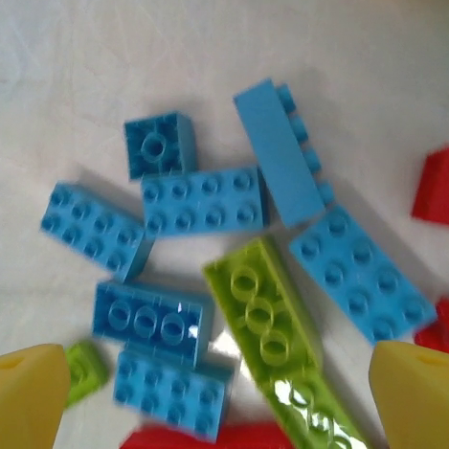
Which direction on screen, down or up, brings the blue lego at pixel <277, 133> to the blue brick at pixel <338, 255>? down
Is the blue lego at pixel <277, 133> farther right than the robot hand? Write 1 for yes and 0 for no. 1
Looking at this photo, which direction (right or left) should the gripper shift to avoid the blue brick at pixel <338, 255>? left
